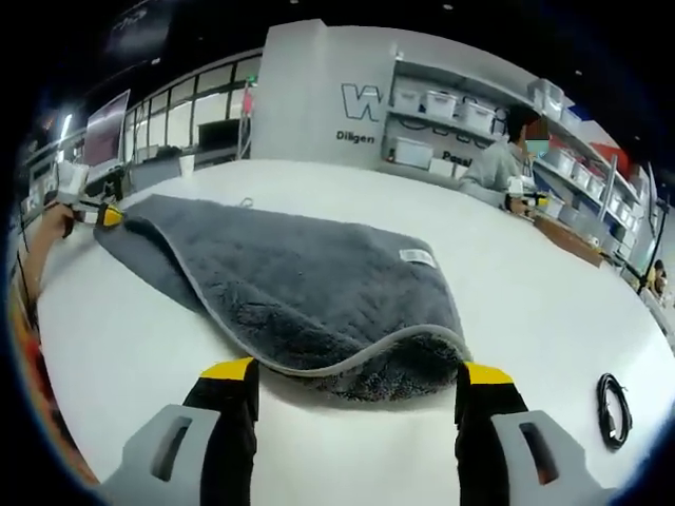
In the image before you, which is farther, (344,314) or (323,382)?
(344,314)

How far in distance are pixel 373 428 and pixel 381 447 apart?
15mm

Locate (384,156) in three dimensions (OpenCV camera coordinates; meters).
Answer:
(0.411, -1.205, 2.308)

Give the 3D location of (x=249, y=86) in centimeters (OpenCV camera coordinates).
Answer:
(-124.7, -222.5, 195.7)

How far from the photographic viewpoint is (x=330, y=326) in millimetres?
175

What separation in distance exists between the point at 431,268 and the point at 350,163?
101.22 inches

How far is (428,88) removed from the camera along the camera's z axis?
6.028ft

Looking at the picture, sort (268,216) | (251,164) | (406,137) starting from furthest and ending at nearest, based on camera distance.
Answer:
(406,137) > (251,164) > (268,216)

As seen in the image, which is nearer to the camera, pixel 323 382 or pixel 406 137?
pixel 323 382

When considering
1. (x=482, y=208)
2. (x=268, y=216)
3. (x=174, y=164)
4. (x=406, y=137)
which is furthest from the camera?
(x=406, y=137)

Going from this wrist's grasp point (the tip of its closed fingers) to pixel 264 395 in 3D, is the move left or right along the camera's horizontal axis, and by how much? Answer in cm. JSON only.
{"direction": "left", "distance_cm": 6.7}

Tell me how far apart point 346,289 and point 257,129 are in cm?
300.2

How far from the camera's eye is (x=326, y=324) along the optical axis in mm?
176

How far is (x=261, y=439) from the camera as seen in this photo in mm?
96

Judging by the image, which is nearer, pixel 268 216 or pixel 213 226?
pixel 213 226

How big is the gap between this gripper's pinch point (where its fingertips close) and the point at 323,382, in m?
0.036

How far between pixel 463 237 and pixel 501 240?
0.448 ft

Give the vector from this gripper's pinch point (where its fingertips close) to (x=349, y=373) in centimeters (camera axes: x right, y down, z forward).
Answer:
(-1.0, 1.5, 0.1)

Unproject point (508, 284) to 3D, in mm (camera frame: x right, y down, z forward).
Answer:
(250, 33, 282)

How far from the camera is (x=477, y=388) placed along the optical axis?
7.2cm

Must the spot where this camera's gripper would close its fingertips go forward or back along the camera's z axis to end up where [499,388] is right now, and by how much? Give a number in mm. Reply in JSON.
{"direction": "back", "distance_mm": 60}

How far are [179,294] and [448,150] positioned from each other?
2792mm

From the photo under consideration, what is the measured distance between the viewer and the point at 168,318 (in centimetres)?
15.4

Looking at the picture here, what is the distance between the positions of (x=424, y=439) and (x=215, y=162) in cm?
295.4

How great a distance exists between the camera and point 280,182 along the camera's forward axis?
1.985 ft

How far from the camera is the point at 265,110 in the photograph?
7.280 ft

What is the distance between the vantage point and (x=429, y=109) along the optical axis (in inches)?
61.78
